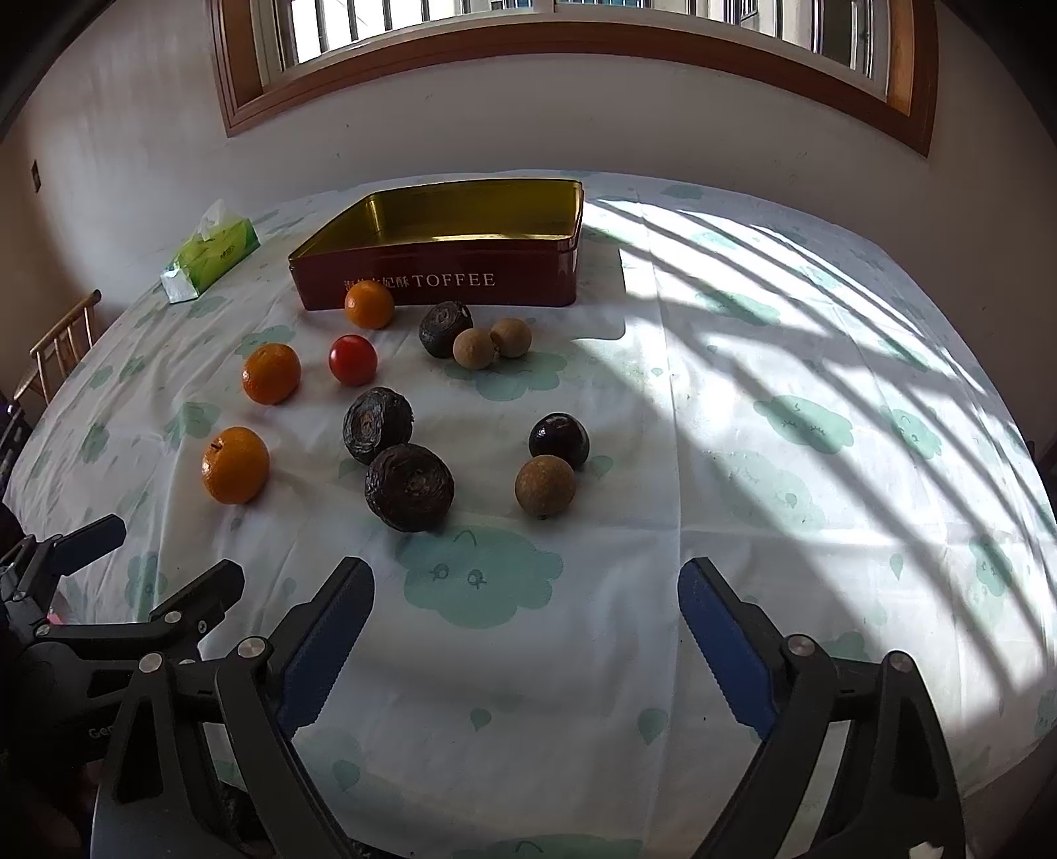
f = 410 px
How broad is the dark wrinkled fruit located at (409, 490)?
3.7 centimetres
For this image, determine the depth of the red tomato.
21.7 centimetres
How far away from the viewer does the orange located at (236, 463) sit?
16.6 centimetres
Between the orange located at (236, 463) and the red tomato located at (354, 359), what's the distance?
9.1 centimetres
